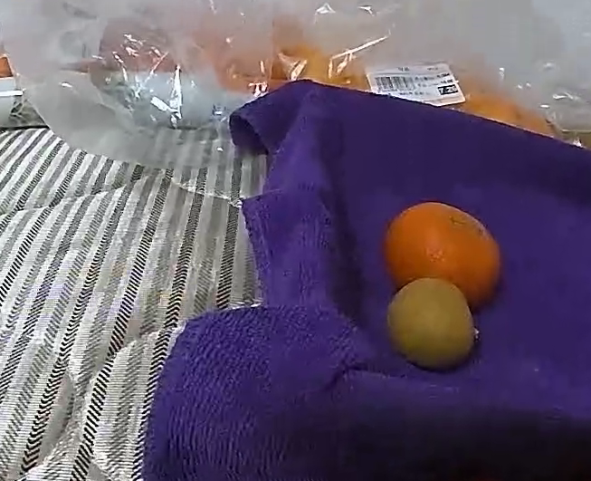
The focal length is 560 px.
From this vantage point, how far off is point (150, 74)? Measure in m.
Approximately 0.283 m.
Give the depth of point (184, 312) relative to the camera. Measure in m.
Approximately 0.180 m.
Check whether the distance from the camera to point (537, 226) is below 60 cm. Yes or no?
Yes.
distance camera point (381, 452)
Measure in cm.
Approximately 11.0 cm.
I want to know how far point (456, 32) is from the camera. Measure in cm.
Approximately 35.9 cm.
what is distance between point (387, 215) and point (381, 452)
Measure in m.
Approximately 0.141 m.
